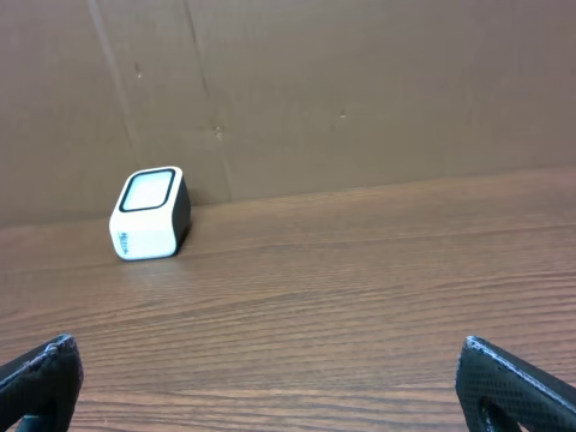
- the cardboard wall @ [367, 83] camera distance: 0.56 meters
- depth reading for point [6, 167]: 0.67 meters
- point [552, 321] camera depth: 0.33 meters
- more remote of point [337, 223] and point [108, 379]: point [337, 223]
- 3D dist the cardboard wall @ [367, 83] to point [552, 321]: 0.38 meters
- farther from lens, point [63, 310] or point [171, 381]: point [63, 310]
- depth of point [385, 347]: 0.33 meters
